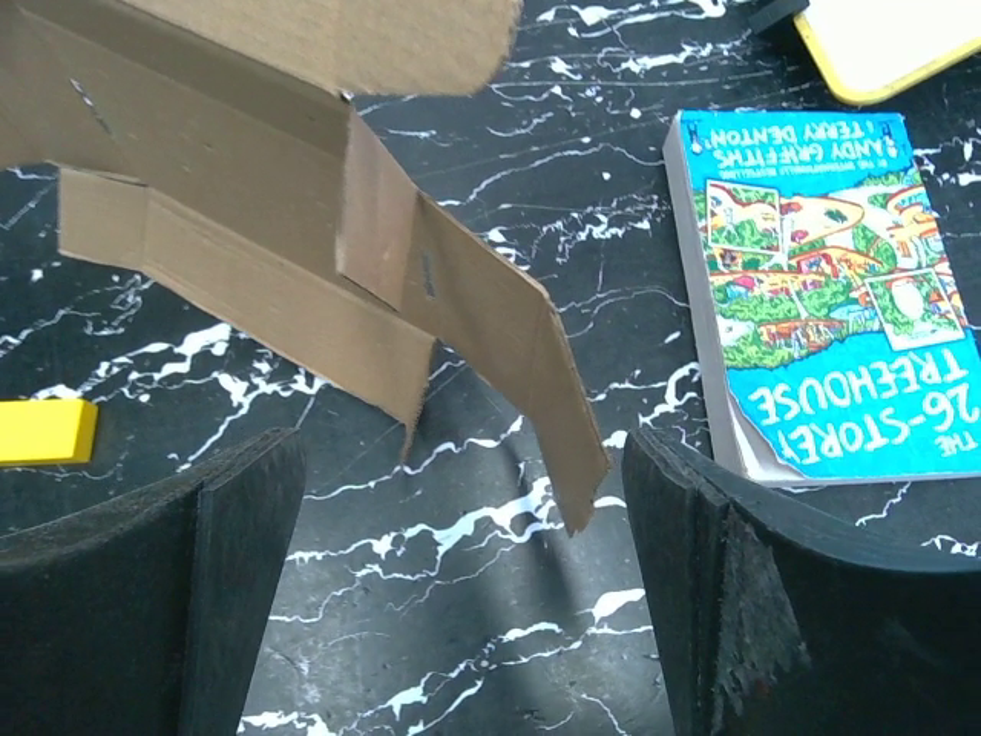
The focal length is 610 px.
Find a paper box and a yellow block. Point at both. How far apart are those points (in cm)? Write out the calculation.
Paper box: pixel (223, 172), depth ≈ 23.2 cm
Yellow block: pixel (52, 430), depth ≈ 28.0 cm
Gap in the image plane ≈ 14.6 cm
Depth gap = 28.0 - 23.2 = 4.8 cm
Straight-line distance = sqrt(gap in the image plane^2 + depth gap^2) = sqrt(14.6^2 + 4.8^2) = 15.4 cm
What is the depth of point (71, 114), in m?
0.254
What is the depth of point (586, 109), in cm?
35.7
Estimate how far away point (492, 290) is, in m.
0.185
